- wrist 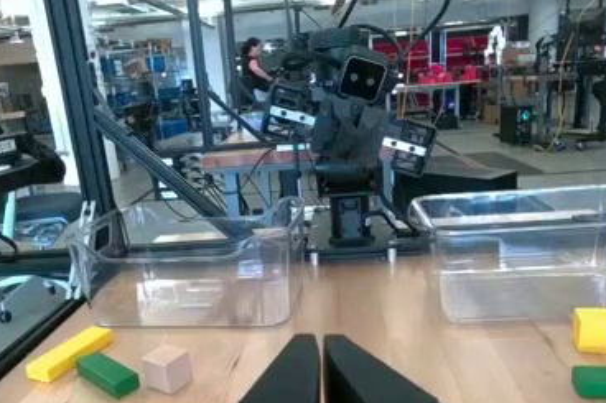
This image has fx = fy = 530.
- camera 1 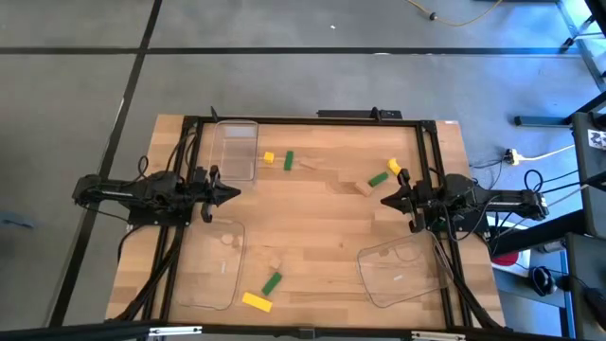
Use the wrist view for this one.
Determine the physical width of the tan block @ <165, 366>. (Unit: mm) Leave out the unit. 41
